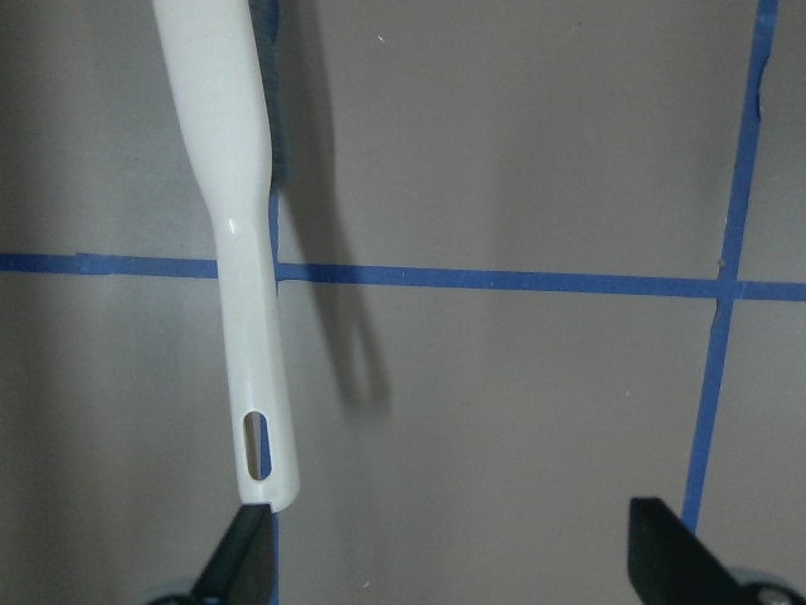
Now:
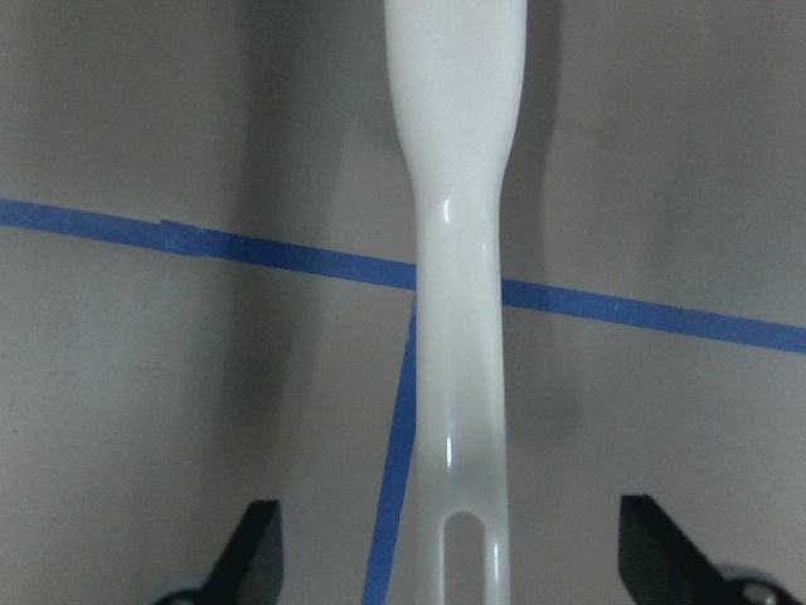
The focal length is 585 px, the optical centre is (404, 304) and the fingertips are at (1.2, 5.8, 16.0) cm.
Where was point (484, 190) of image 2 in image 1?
[251, 209]
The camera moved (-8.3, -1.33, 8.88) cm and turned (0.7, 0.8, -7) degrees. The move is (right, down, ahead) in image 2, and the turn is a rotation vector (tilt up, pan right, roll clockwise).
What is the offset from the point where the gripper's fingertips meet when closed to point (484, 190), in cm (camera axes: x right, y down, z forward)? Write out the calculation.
Same point in image 1: (251, 209)
Lens distortion: small
Without the rotation = (251, 209) rotated by (-0.7, -0.8, 7) degrees = (255, 198)
Shift in x = 255 − 484 = -229 px
Pixels from centre = 255 − 404 = -149 px
Depth = (focal length × move right − pixels from centre × move ahead) / shift = (585 × (-8.3) − (-149) × 8.88) / (-229) = (-4855.5 − (-1323.12)) / (-229) = -3532.38 / (-229) = 15.4 cm
Right of the camera = (x − centre x) × depth / focal length = (484 − 404) × 15.4 / 585 = 2.1 cm
Down from the camera = (y − centre y) × depth / focal length = (190 − 304) × 15.4 / 585 = -3.0 cm
Offset = (right, down, depth) − fingertips = (2.1, -3.0, 15.4) − (1.2, 5.8, 16.0) = (0.9, -8.8, -0.6) cm
Would closing now pinch that exact spot? no
